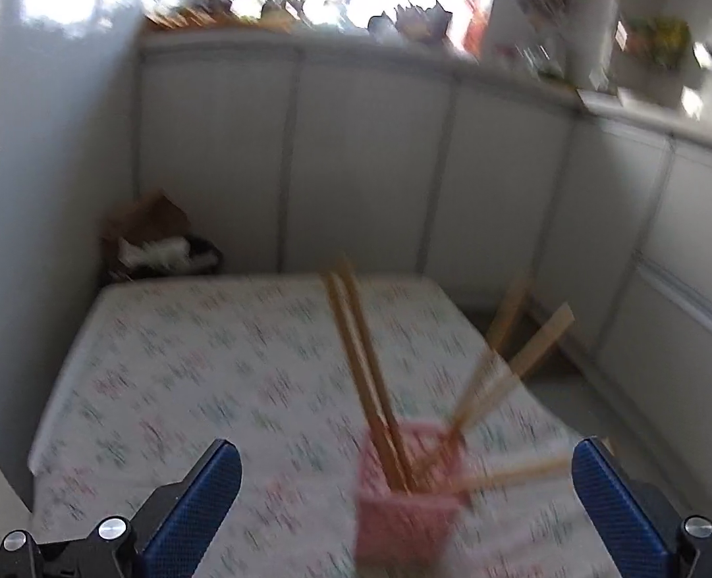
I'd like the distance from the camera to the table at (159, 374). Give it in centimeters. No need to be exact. About 42cm
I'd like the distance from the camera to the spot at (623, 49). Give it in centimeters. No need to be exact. About 103cm
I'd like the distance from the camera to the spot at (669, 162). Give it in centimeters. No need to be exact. About 67cm
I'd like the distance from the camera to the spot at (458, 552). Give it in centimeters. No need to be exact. About 27cm
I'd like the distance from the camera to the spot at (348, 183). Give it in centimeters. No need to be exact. About 98cm
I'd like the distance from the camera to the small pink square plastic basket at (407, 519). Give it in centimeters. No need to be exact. About 23cm
